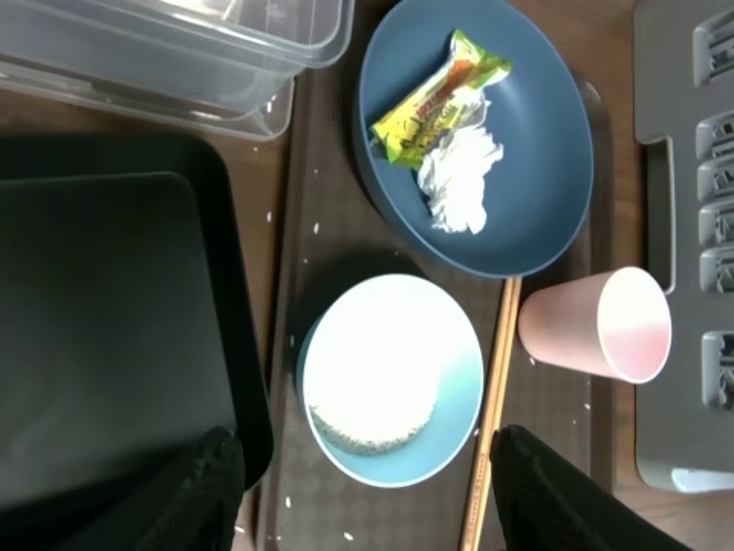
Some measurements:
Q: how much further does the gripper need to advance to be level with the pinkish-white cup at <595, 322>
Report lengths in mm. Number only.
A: 201
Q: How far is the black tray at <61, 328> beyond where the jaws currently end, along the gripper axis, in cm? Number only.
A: 14.4
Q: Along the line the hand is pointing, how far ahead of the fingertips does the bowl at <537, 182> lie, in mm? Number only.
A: 315
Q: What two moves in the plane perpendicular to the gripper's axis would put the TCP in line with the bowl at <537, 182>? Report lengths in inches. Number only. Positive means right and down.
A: [5.5, 1.4]
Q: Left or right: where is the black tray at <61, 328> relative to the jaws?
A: left
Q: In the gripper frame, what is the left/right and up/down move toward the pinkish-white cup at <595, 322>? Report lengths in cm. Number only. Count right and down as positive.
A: [14.9, 9.4]
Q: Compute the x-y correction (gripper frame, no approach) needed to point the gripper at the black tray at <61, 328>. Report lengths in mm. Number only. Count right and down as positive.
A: [-153, 63]
